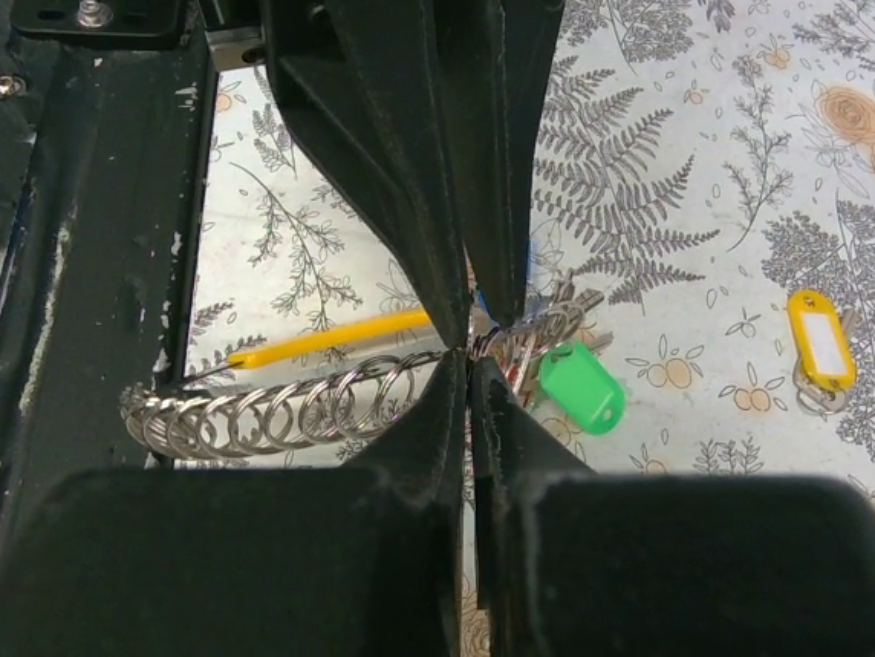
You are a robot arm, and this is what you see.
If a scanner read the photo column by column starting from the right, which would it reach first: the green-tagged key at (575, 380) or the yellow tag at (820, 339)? the yellow tag
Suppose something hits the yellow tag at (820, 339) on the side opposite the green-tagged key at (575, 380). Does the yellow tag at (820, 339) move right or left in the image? left
